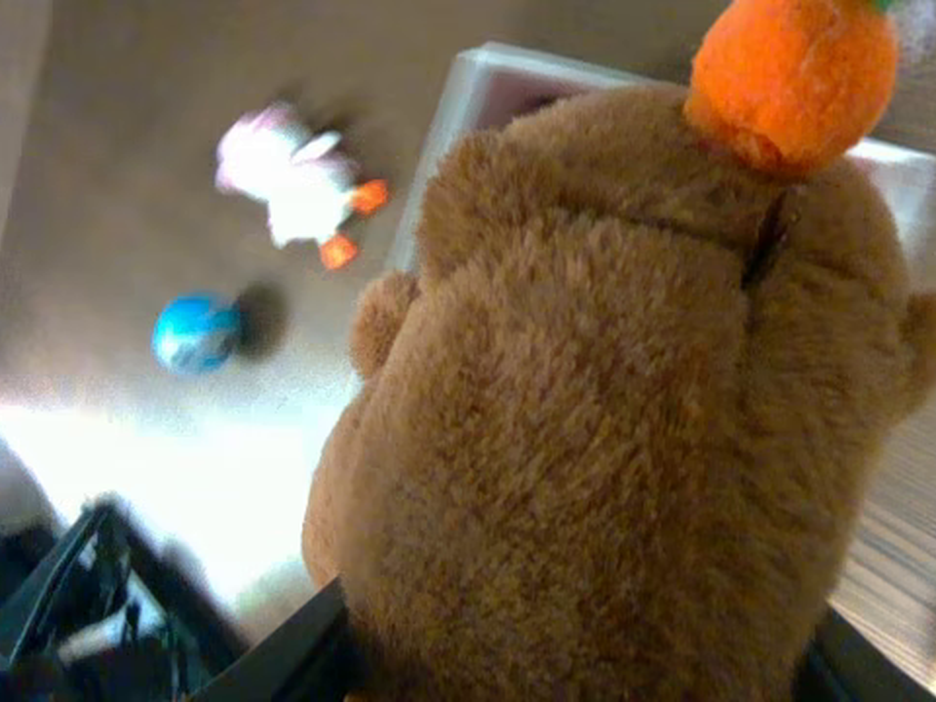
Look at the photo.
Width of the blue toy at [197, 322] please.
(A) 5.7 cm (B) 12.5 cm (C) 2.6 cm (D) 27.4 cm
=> A
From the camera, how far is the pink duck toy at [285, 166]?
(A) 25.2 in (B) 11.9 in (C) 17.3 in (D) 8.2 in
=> C
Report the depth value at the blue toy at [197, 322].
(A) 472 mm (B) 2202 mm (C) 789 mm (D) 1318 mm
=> A
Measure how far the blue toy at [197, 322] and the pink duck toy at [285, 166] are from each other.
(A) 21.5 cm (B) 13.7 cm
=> B
